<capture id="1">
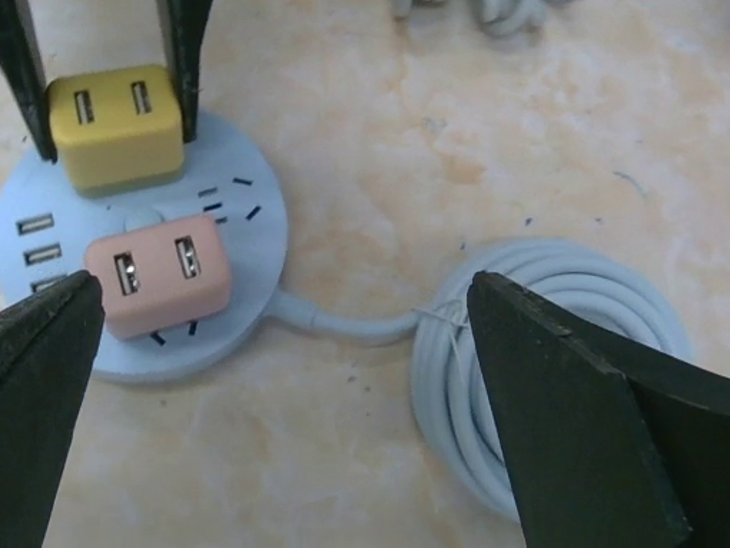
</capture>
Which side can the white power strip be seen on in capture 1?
Left
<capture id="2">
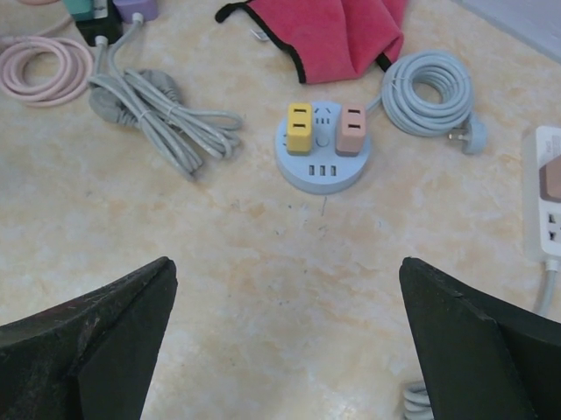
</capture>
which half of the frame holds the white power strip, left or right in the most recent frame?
Right
